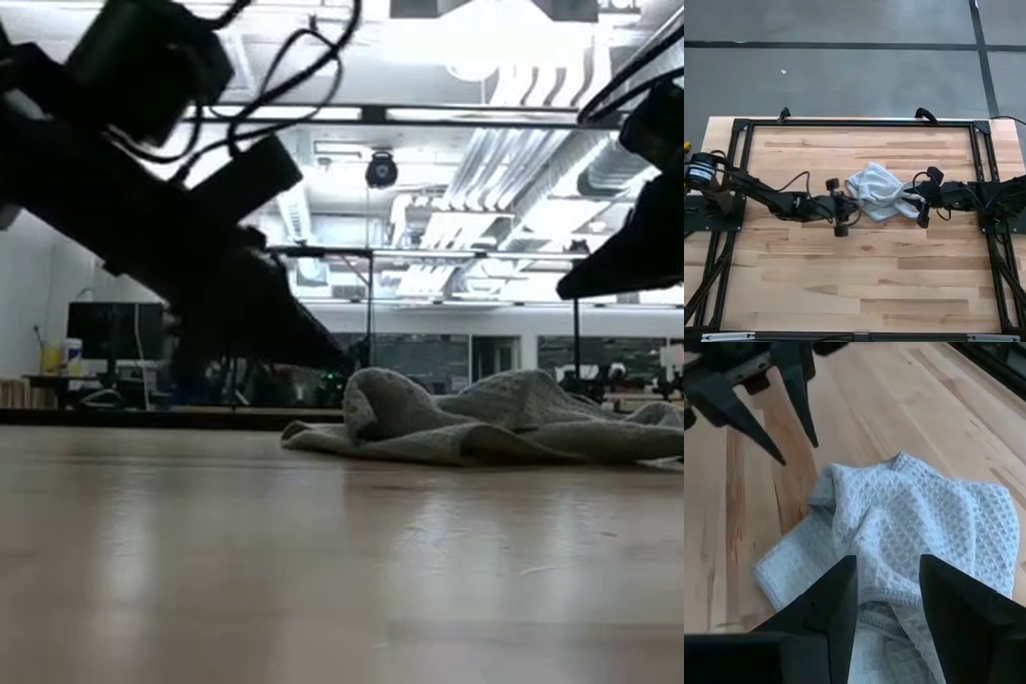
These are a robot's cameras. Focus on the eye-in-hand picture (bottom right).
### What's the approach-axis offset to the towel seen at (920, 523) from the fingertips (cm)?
10.4 cm

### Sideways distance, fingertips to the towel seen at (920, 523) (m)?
right by 0.029 m

